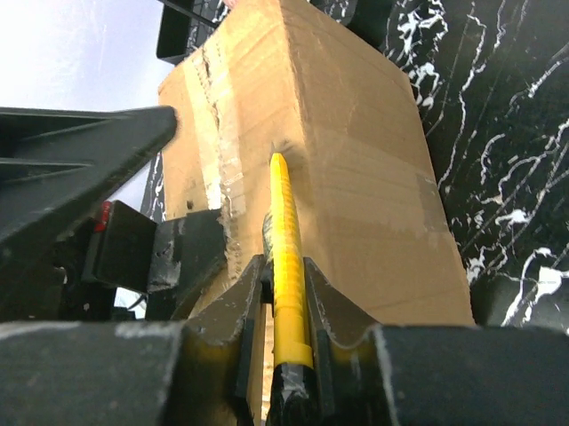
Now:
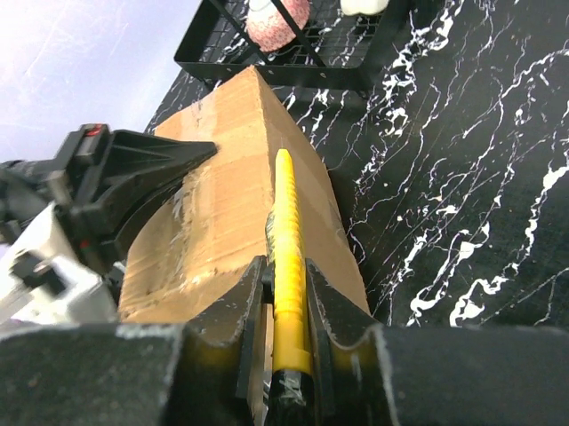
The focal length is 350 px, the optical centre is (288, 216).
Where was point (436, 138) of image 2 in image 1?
[485, 104]
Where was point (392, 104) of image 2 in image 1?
[415, 59]
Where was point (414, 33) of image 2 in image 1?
out of view
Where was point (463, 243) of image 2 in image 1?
[543, 269]
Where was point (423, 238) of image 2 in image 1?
[479, 261]
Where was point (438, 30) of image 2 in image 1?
out of view
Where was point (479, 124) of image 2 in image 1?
[557, 69]
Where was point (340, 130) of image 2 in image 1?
hidden
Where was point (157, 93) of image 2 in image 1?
hidden
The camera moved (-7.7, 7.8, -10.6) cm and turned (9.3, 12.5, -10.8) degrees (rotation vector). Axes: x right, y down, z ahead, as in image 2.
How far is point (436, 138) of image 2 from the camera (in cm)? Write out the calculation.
In image 1: (485, 104)
Lens distortion: small
With the camera's turn undone = (485, 104) rotated by (-9.3, -12.5, 10.8) degrees = (400, 198)
Parallax in y = 198 - 138 = 60 px
Pixels from centre = 198 - 216 = -18 px
Depth = (focal length · move down - pixels from centre · move ahead) / parallax = (350 · 7.8 - (-18) · (-10.6)) / 60 = (2730 - 190.8) / 60 = 2539.2 / 60 = 42.3 cm
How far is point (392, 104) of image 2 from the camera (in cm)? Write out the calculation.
In image 1: (415, 59)
Lens distortion: small
With the camera's turn undone = (415, 59) rotated by (-9.3, -12.5, 10.8) degrees = (349, 146)
Parallax in x = 349 - 392 = -43 px
Pixels from centre = 349 - 288 = 61 px
Depth = (focal length · move right - pixels from centre · move ahead) / parallax = (350 · (-7.7) - 61 · (-10.6)) / (-43) = (-2695 - (-646.6)) / (-43) = -2048.4 / (-43) = 47.6 cm
